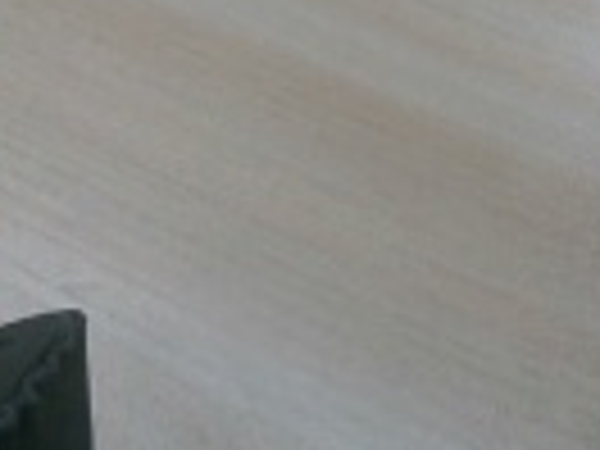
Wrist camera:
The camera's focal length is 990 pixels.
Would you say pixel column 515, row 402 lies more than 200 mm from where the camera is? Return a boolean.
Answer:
false
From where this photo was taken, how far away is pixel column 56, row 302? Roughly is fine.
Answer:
roughly 13 cm
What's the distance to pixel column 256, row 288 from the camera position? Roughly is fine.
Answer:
roughly 13 cm
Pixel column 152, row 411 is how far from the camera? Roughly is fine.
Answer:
roughly 12 cm
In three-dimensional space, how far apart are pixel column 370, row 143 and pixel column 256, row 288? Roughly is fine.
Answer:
roughly 3 cm
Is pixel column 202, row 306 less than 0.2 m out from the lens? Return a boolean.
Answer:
true
